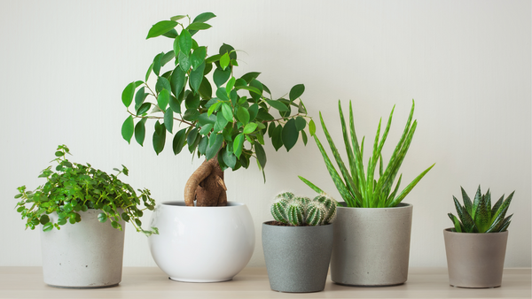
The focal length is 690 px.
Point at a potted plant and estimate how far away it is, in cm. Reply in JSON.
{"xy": [212, 137], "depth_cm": 117.5}
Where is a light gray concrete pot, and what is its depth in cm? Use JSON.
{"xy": [83, 253], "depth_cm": 113.9}
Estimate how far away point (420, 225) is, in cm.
139.4
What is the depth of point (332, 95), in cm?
140.1
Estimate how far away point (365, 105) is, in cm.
140.1
